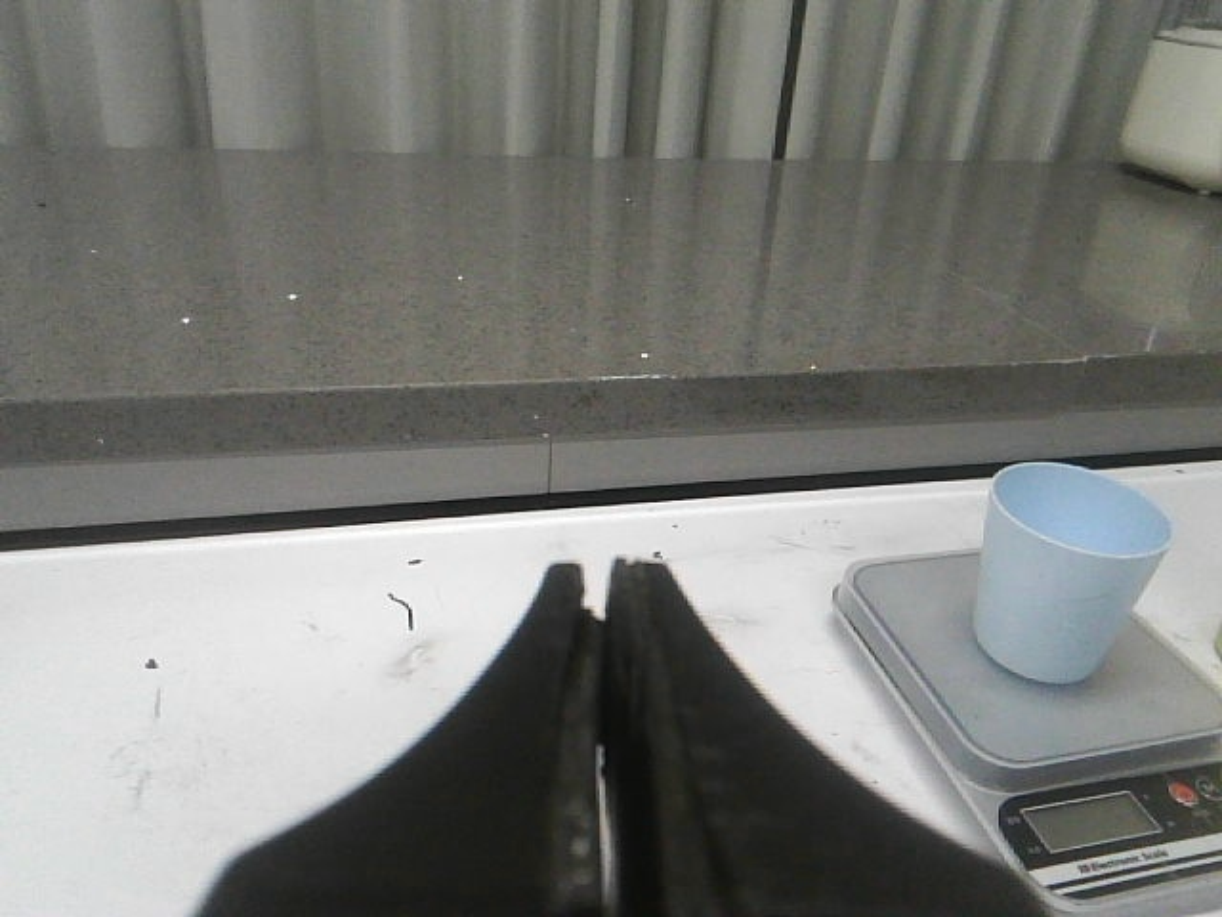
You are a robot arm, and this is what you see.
Query: please estimate depth for the scale
Result: 16.3 in
Query: What size is the cup along its longest edge?
Result: 4.0 in
Query: Work out how far the cup is from the camera's viewpoint.
Result: 15.9 in
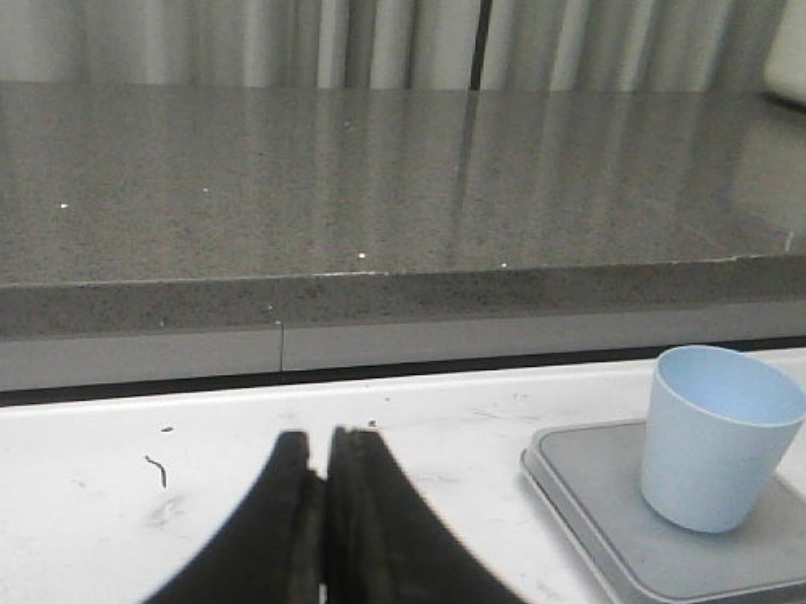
Query: please estimate depth for the cup
Result: 17.1 in
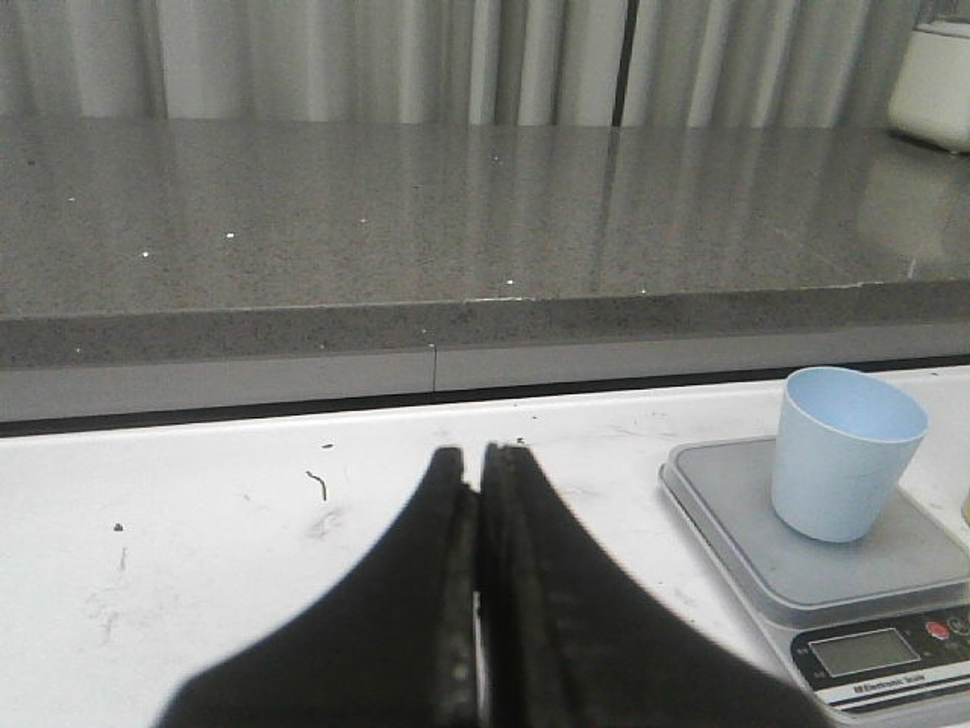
Query: please estimate depth for the scale
Result: 16.3 in
